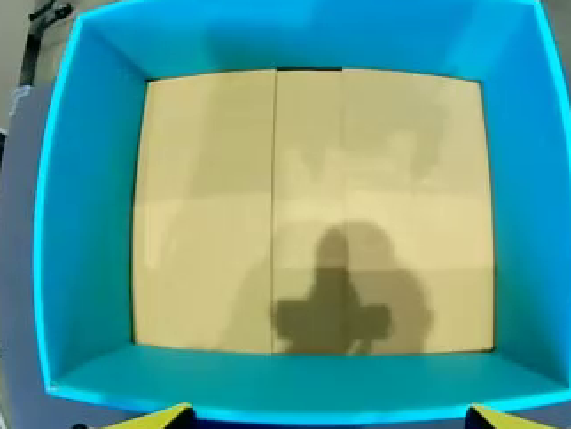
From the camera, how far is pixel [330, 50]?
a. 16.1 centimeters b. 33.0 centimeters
b
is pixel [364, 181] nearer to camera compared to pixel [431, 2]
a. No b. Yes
a
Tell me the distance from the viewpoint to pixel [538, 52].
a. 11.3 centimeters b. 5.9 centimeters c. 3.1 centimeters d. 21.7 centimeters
d
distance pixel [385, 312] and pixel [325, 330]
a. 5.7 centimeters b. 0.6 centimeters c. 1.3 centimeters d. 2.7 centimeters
a
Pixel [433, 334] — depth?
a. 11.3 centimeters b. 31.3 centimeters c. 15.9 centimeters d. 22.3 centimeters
b
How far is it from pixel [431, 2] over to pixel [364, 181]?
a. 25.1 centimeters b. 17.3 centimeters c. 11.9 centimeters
b
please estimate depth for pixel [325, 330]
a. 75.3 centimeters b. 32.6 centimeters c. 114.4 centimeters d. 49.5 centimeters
b
